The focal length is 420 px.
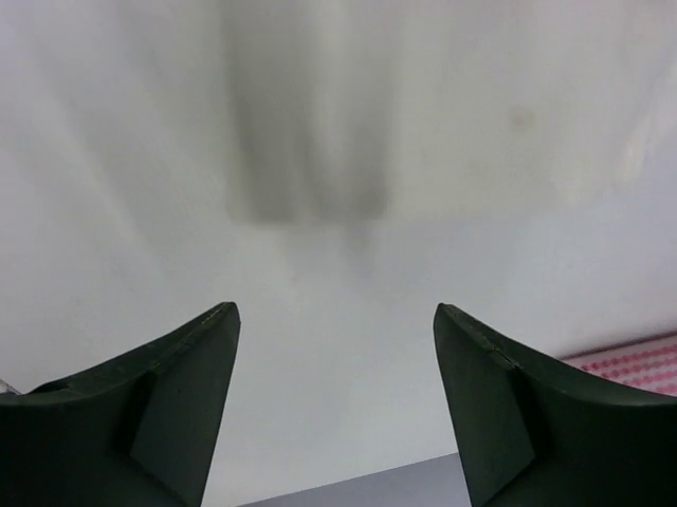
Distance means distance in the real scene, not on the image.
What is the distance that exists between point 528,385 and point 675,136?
25.8cm

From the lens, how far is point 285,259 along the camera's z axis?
26.5 centimetres

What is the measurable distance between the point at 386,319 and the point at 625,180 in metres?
0.187

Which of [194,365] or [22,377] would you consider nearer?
[194,365]

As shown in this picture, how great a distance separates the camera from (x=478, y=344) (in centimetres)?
10.1

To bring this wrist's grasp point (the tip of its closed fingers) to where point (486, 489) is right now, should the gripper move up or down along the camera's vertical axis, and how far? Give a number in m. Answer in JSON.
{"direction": "down", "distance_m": 0.035}

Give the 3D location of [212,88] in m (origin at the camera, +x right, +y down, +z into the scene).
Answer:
(-0.055, -0.074, 0.186)

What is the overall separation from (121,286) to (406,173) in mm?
186

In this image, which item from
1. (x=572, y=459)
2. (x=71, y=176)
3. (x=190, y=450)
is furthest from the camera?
(x=71, y=176)

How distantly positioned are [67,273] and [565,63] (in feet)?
0.962

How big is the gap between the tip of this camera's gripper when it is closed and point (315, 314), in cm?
16.0

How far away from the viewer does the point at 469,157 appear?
0.770 feet

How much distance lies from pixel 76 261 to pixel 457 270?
24.5 cm

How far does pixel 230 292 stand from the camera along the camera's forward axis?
276 millimetres

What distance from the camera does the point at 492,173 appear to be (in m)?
0.246

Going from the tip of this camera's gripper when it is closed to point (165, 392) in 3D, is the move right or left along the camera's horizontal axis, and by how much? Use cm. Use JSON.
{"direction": "left", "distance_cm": 3.5}

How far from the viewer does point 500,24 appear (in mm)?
188

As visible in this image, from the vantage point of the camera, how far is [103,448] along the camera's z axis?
0.064 m

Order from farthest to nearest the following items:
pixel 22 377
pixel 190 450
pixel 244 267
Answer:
pixel 22 377 > pixel 244 267 > pixel 190 450

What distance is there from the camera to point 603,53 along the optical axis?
0.203m

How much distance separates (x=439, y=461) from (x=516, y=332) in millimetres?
309

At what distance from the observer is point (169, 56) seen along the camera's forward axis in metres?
0.175

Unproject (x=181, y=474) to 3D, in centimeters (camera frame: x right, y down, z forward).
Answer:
(-3.5, 5.1, 9.5)

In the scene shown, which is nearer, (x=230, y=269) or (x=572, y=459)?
(x=572, y=459)

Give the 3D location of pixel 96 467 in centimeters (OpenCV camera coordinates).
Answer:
(-3.7, 3.3, 6.3)

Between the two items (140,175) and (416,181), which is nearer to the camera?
(140,175)

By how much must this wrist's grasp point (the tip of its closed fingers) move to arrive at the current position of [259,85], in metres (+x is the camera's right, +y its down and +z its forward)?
(-0.034, -0.097, 0.040)
